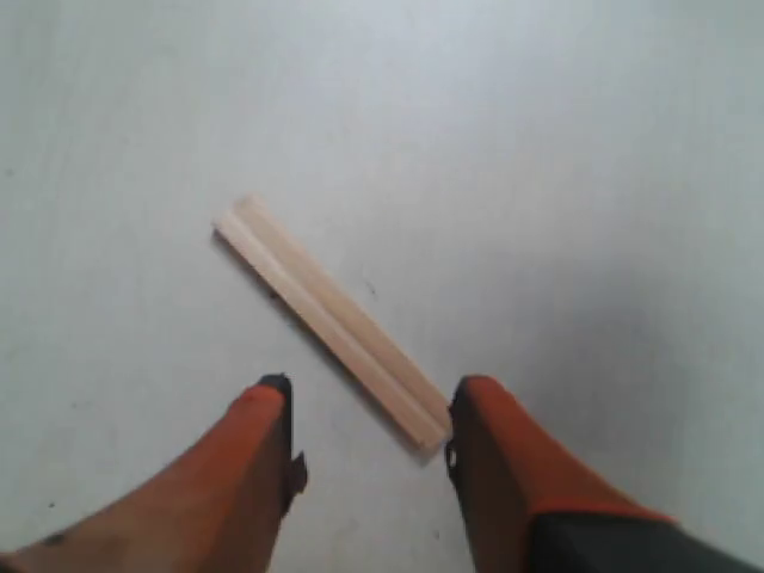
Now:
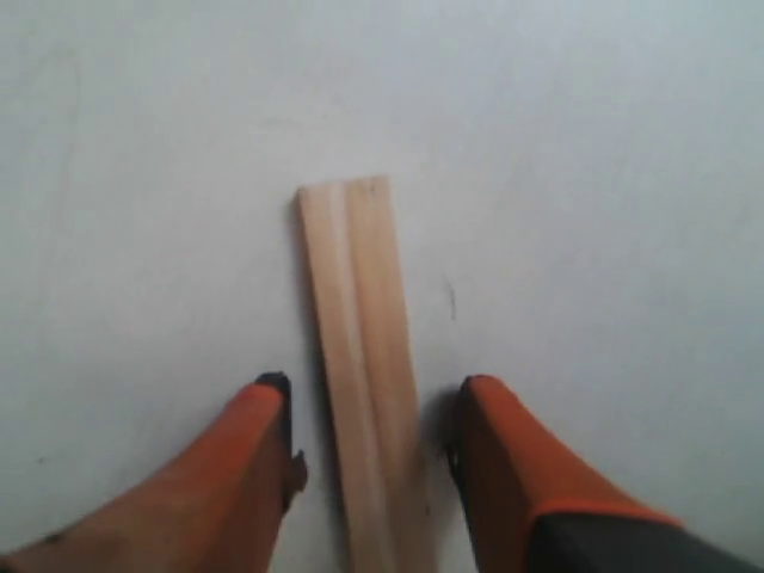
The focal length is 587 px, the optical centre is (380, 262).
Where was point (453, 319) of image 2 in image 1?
[360, 314]
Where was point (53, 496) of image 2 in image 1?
hidden
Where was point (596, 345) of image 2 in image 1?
[442, 301]
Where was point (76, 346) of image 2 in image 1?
[163, 399]
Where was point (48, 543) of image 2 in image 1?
on the gripper
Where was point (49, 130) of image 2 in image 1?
[119, 289]
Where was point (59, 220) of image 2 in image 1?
[135, 333]
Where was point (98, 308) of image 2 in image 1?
[168, 373]
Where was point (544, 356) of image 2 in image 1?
[417, 316]
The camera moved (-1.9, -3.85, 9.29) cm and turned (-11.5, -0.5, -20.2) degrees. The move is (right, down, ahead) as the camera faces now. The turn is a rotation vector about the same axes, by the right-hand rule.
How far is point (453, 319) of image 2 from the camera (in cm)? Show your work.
In image 1: (360, 314)
Lens distortion: small
Without the rotation = (360, 314) rotated by (11.5, 0.5, 20.2) degrees = (369, 189)
Shift in y = 189 - 319 = -130 px
Pixels from centre = 189 - 262 = -73 px
Depth = (focal length × move down - pixels from centre × move ahead) / shift = (587 × (-3.85) - (-73) × 9.29) / (-130) = (-2259.95 - (-678.17)) / (-130) = -1581.78 / (-130) = 12.2 cm
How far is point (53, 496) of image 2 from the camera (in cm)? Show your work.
In image 1: hidden, so can't triangulate
Depth ≈ 11.9 cm
